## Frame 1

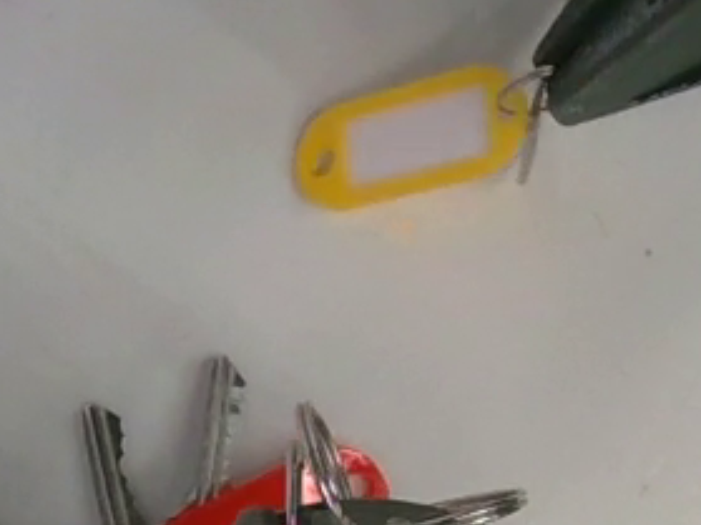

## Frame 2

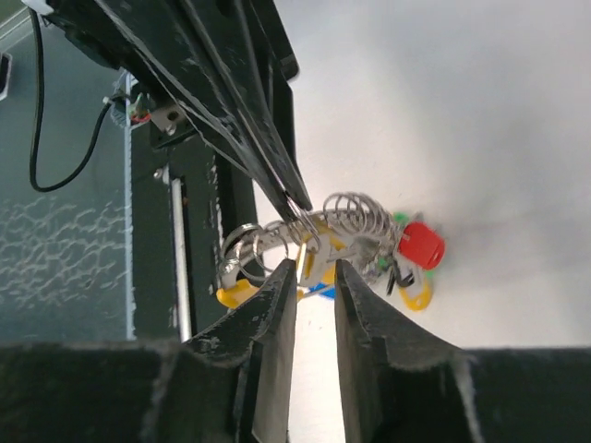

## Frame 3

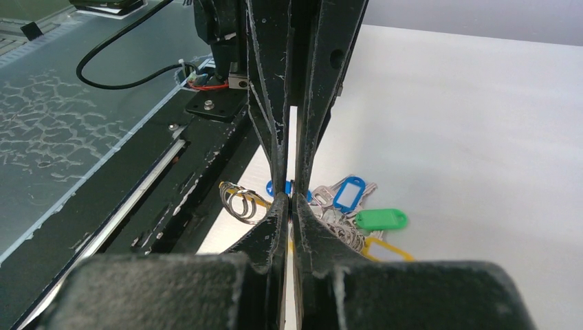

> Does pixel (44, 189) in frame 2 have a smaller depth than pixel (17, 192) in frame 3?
no
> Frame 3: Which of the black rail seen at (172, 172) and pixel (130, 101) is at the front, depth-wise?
the black rail seen at (172, 172)
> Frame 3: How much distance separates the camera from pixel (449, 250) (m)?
approximately 0.257 metres
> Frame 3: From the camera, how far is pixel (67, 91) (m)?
approximately 0.443 metres
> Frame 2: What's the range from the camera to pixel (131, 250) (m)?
approximately 0.447 metres
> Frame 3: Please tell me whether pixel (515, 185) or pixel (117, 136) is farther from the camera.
pixel (117, 136)
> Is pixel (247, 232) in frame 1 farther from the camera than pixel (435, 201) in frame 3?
no
